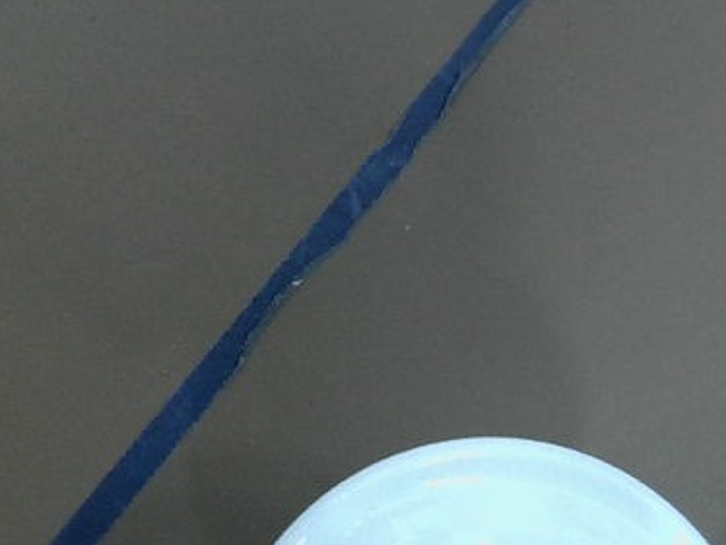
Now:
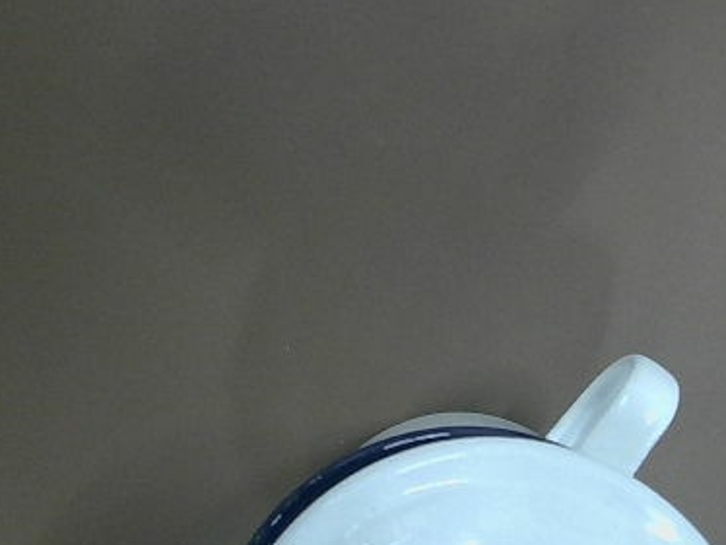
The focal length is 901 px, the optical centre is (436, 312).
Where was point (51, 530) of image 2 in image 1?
out of view
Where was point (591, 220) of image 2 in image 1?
out of view
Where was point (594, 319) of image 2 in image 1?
out of view
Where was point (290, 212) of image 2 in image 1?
out of view
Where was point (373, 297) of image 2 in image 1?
out of view
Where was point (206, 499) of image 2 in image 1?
out of view
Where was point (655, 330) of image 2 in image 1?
out of view
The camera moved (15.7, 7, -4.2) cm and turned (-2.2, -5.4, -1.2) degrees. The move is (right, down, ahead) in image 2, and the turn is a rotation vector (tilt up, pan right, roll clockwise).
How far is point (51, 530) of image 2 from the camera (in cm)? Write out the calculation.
Same point in image 1: out of view, so can't triangulate
Depth ≈ 29.4 cm
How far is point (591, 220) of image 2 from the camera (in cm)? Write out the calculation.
Same point in image 1: out of view, so can't triangulate
Depth ≈ 29.1 cm
